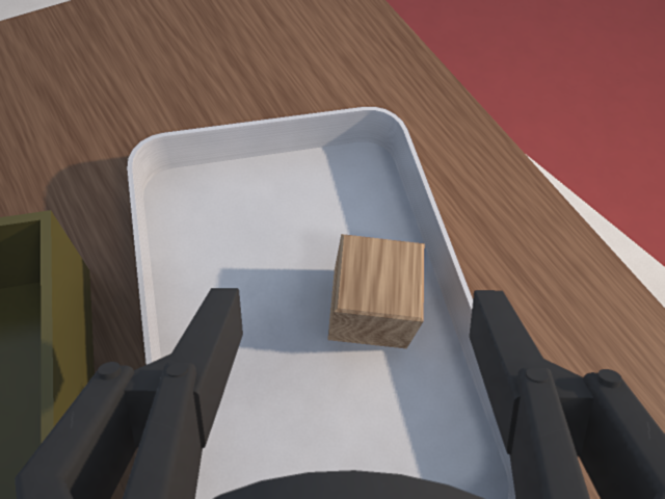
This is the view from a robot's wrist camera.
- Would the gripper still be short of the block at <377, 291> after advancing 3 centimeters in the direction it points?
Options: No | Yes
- Yes
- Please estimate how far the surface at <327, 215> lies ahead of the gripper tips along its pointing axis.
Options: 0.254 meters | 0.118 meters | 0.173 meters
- 0.118 meters
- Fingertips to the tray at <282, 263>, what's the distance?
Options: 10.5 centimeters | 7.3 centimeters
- 10.5 centimeters
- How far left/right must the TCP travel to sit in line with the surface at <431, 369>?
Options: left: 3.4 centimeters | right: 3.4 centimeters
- right: 3.4 centimeters
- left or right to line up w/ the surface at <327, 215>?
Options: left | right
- left
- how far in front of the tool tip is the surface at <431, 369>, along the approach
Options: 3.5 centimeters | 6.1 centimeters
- 6.1 centimeters
